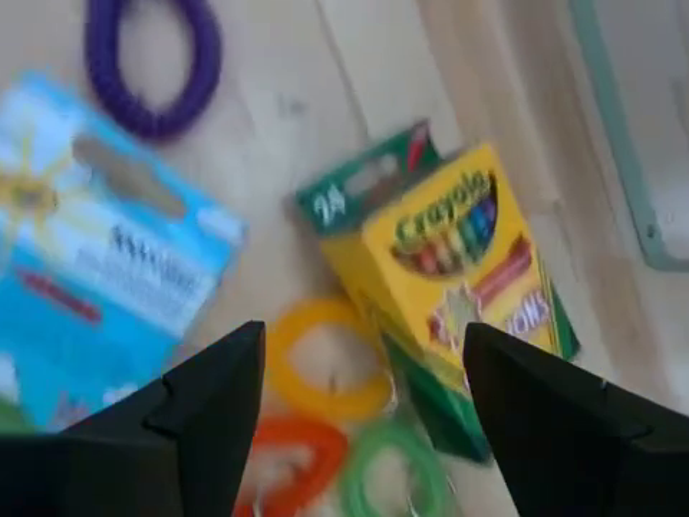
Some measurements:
[request] Quick one: point <404, 108> or point <40, 326>, which is farther out from the camera?
[reply] point <404, 108>
[request] What distance is point <391, 229> from the camera at (mm)? A rough figure will do.
[reply] 149 millimetres
[request] depth from camera for point <200, 476>
Use mm. A rough figure will do.
[reply] 65 millimetres
[request] If you measured straight from point <498, 252> to point <404, 108> with a ruler, what would you get (mm)? A rough figure will do.
[reply] 71 millimetres
[request] Need depth of point <450, 264> from the camera. Use mm. A rough figure will do.
[reply] 158 millimetres
[request] What is the depth value of point <343, 106> (mm)? A rough figure will do.
[reply] 182 millimetres
[request] What's the range from the camera to point <498, 252> (mm)? A rough figure will do.
[reply] 170 millimetres
